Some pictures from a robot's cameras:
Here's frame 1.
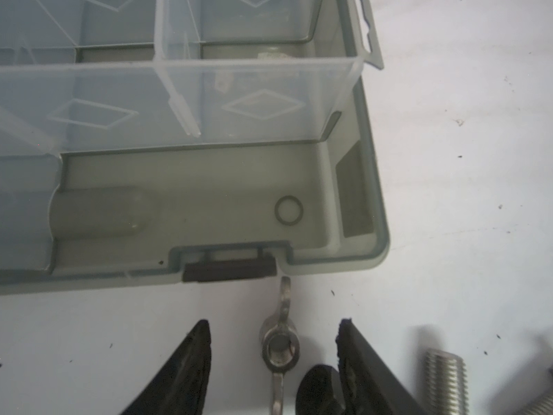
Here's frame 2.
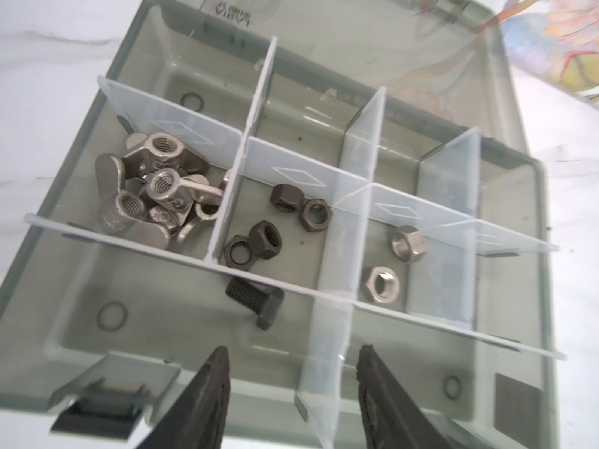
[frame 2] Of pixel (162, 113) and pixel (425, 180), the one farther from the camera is pixel (425, 180).
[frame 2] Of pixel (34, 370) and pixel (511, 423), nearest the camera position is pixel (34, 370).
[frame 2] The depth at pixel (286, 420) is 13.4 cm.
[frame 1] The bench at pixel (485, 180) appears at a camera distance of 13.8 cm.
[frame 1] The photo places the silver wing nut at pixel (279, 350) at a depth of 10.7 cm.
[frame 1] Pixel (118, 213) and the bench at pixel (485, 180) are 20.7 cm apart.
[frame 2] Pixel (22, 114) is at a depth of 15.4 cm.
